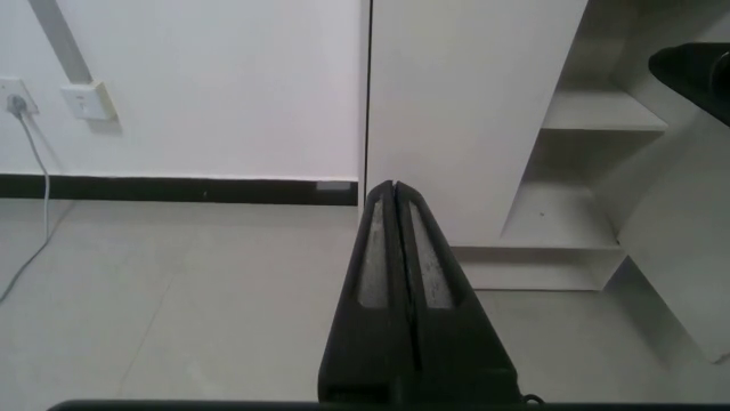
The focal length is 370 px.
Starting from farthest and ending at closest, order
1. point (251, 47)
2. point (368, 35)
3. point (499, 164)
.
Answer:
point (251, 47), point (499, 164), point (368, 35)

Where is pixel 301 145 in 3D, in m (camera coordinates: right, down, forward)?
(-0.118, -0.126, 0.732)

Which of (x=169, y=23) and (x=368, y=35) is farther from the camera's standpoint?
(x=169, y=23)

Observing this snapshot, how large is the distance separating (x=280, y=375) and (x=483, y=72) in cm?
49.2

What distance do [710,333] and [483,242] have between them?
29.1 centimetres

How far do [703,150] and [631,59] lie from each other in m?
0.195

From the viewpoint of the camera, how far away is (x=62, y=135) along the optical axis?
71.0 cm

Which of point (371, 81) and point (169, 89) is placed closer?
point (371, 81)

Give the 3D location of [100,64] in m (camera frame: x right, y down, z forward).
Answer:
(-0.445, -0.249, 0.634)

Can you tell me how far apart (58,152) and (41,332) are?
1.160 ft

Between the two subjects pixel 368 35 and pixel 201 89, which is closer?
pixel 368 35

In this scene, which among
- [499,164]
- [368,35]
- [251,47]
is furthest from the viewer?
[251,47]

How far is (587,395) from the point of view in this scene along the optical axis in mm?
545

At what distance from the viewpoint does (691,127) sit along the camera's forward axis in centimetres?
46.4

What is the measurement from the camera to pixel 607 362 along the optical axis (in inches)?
23.25

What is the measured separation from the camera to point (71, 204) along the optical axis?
783 mm

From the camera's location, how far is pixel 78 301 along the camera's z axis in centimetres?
62.7

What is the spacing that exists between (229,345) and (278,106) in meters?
0.415

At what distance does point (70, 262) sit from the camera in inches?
26.97

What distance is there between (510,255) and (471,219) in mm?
200

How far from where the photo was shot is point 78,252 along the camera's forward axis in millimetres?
701

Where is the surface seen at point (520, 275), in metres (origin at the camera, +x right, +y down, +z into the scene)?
(0.295, 0.122, 0.691)

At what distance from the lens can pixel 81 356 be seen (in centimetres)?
56.2
